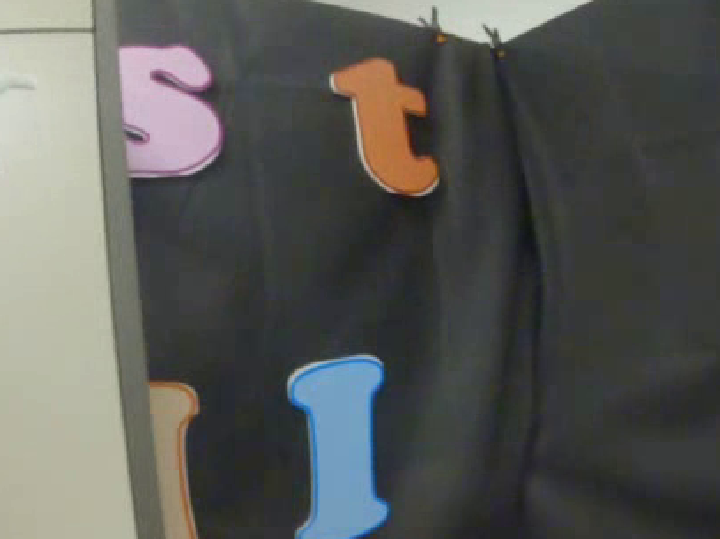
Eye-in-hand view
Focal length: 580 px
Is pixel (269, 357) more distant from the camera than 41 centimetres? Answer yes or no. Yes.
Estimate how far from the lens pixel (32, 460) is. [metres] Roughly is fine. 0.24 metres.
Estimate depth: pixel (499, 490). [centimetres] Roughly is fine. 83 centimetres.
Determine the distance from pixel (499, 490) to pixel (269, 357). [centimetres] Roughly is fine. 47 centimetres.
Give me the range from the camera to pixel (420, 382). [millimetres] 788 millimetres.
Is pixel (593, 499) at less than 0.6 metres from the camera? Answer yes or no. No.
